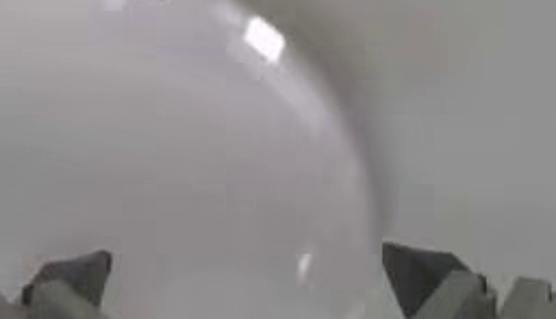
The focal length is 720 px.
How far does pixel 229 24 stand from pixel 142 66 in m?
0.055

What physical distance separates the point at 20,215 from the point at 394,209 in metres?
0.223

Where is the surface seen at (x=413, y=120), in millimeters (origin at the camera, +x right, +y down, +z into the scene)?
(85, -25, 458)

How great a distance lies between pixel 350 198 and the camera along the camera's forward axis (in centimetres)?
43.0

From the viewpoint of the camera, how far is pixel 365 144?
0.450 metres

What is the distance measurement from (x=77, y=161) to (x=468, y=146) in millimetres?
244

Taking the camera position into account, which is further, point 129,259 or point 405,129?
point 405,129

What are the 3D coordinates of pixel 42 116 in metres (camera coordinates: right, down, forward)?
(-0.132, -0.024, 0.393)

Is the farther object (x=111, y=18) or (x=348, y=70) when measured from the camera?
(x=348, y=70)

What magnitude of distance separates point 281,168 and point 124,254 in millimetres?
103

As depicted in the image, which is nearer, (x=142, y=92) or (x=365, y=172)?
(x=142, y=92)

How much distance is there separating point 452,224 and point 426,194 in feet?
0.085

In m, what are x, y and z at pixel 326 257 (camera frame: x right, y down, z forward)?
(0.028, 0.057, 0.430)

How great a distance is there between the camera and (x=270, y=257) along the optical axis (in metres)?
0.426

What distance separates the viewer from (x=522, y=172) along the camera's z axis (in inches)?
18.76

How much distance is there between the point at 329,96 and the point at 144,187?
121 millimetres

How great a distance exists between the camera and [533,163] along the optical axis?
1.570ft

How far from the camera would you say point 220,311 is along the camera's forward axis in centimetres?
42.0

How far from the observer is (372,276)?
0.432 metres

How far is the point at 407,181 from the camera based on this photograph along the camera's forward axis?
45.6 cm

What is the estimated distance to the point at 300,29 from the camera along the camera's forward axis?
44.0cm
